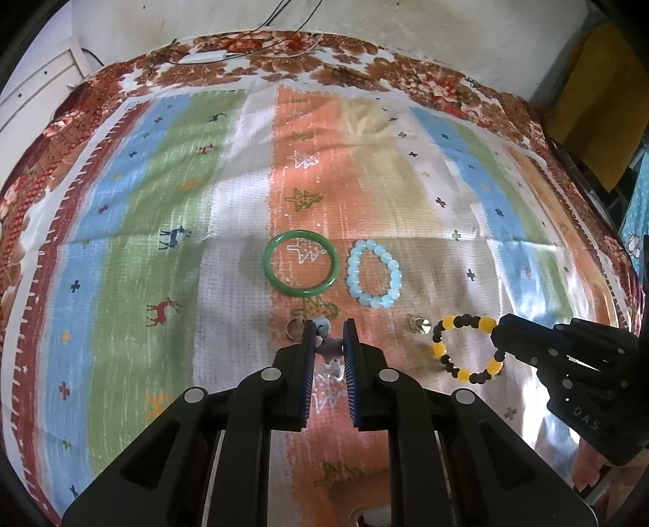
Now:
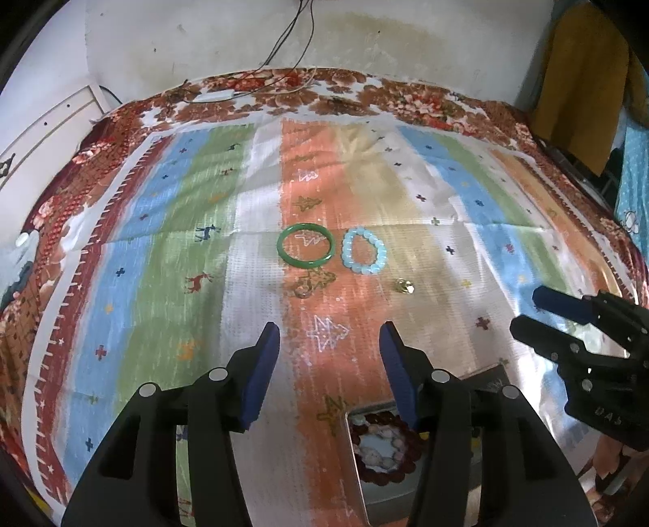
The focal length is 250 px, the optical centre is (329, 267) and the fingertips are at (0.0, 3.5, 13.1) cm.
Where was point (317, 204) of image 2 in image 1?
[317, 201]
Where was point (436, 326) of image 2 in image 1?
[450, 377]
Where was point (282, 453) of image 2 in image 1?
[277, 521]
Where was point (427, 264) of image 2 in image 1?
[446, 294]
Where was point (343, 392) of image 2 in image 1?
[343, 457]
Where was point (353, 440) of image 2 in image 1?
[353, 505]
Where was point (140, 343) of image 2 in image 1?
[103, 389]
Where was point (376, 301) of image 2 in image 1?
[386, 346]
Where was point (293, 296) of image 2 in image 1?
[284, 338]
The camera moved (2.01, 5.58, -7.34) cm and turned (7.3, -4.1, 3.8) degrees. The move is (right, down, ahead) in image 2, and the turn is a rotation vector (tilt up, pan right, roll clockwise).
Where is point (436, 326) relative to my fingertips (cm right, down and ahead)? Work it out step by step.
Same point in image 1: (450, 377)
Lens distortion: too large to triangulate
Estimated depth ~ 25.7 cm
Right of the camera ~ 12.0 cm
Down from the camera ~ 6.6 cm
Offset = (right, down, depth) - fingertips = (12.0, 6.6, 25.7) - (0.0, 3.5, 13.1) = (12.0, 3.1, 12.6) cm
If I closed now, would that point be between the fingertips? no
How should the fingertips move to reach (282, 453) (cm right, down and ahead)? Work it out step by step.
Same point in image 1: (277, 521)
Lens distortion: too large to triangulate
Estimated depth ~ 16.5 cm
Right of the camera ~ -4.0 cm
Down from the camera ~ 15.6 cm
Offset = (right, down, depth) - fingertips = (-4.0, 15.6, 16.5) - (0.0, 3.5, 13.1) = (-4.0, 12.1, 3.4) cm
If I closed now, would that point be between the fingertips? no
